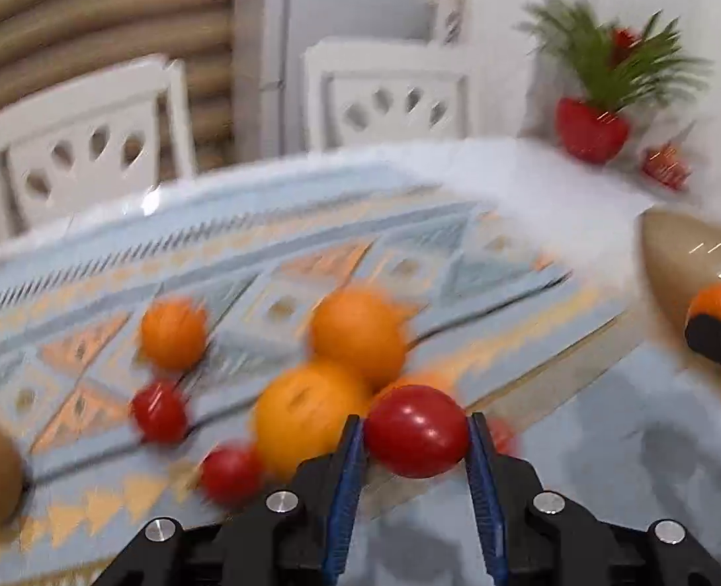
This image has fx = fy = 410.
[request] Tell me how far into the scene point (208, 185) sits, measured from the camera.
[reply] 479 millimetres
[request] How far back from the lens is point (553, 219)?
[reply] 447 millimetres
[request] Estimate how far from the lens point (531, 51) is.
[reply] 660 millimetres
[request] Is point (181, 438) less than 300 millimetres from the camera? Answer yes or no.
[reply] yes
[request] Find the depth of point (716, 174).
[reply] 540 millimetres
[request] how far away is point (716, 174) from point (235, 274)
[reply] 836 millimetres
